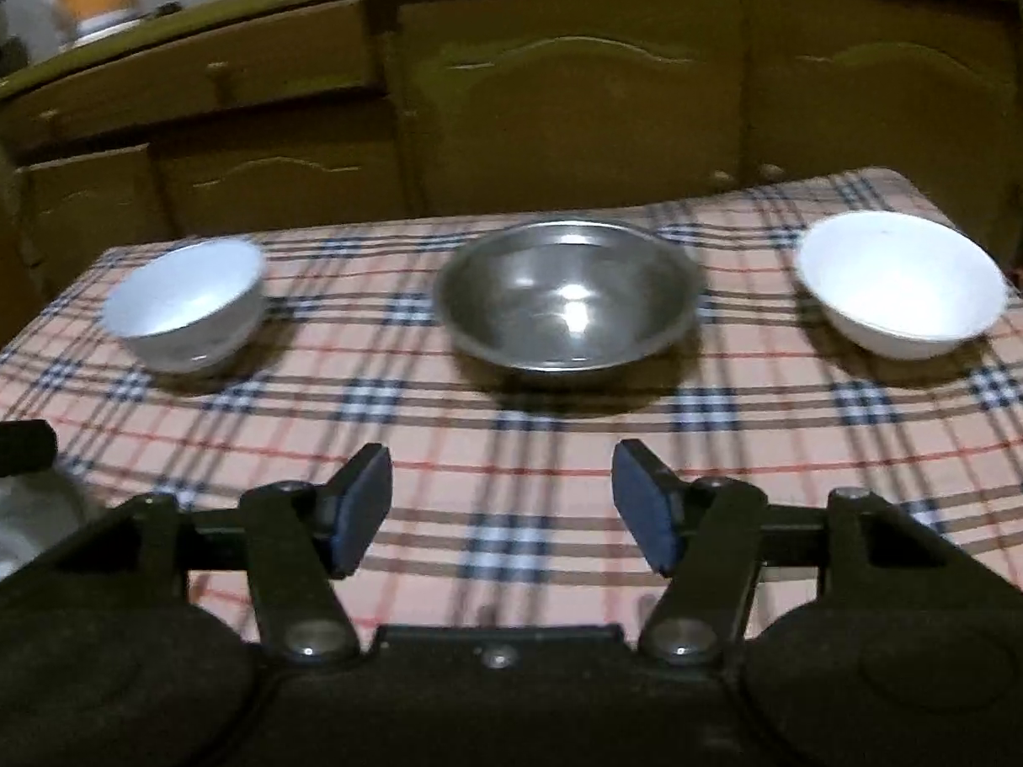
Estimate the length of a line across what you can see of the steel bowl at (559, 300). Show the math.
True size ≈ 15.7 cm
Opposite edges: (433, 298), (696, 304)
Size in the image = √((696 − 433)² + (304 − 298)²) = 263 px
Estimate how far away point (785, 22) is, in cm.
54.1
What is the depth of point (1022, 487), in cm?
23.7
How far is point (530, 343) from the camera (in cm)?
40.5
